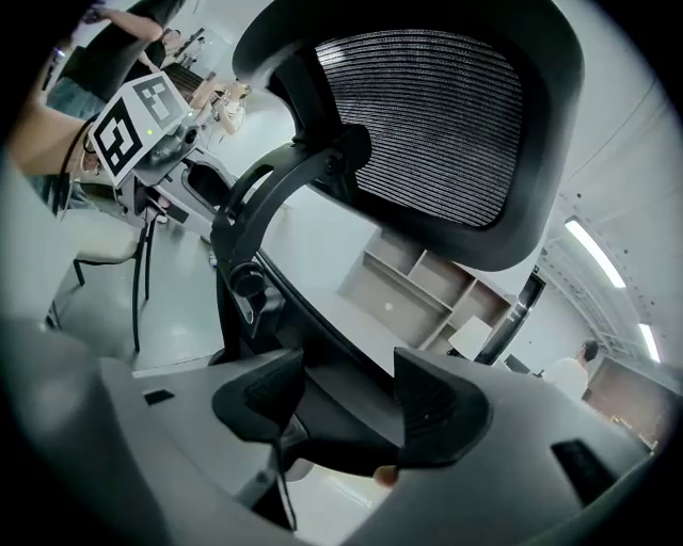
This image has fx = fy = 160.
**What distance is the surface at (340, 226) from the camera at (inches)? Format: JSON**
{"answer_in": 41.5}

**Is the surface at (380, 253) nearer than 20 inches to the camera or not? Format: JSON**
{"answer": false}

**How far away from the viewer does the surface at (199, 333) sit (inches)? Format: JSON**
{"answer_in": 25.6}

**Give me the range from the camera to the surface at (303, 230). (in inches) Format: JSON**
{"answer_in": 46.7}

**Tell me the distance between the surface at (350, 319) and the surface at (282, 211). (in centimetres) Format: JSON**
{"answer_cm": 96.5}

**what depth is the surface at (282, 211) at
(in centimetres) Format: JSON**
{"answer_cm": 118.9}

